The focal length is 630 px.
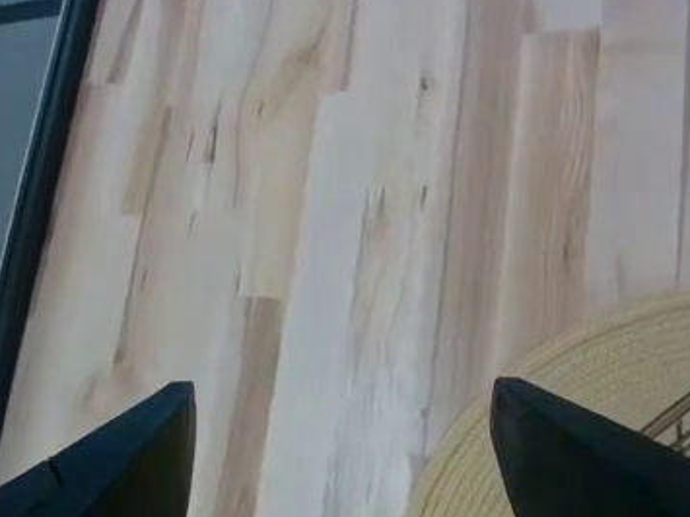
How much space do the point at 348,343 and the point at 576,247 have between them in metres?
0.141

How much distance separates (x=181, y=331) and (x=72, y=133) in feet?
0.706

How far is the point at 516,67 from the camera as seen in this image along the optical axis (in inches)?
16.04

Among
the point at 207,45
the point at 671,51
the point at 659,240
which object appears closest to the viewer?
the point at 659,240

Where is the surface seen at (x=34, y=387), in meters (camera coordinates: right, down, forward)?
(-0.242, 0.100, 0.462)

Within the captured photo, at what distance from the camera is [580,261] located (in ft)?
1.188

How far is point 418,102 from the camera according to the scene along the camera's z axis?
0.423 meters

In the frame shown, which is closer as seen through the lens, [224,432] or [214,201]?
[224,432]

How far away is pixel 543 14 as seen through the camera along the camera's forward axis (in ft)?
1.351

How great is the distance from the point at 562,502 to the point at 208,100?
17.59 inches

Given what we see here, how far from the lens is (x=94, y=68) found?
53.4 centimetres

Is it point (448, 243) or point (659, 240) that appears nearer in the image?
point (659, 240)

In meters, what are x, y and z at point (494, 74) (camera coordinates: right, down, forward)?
(0.092, -0.114, 0.411)

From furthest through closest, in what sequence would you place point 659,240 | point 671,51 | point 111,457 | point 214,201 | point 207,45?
1. point 207,45
2. point 214,201
3. point 671,51
4. point 659,240
5. point 111,457

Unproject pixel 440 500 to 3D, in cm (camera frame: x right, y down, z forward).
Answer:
(5.2, 13.4, 34.6)

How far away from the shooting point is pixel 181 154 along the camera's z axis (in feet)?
1.563

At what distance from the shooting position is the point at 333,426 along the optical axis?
1.246 feet

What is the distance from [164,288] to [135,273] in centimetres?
3.1

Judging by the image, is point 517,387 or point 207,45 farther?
point 207,45

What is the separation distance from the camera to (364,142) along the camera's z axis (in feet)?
1.402

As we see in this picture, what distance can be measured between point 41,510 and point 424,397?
32.3cm

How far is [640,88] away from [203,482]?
1.163 feet

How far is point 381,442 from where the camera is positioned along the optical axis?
368 mm
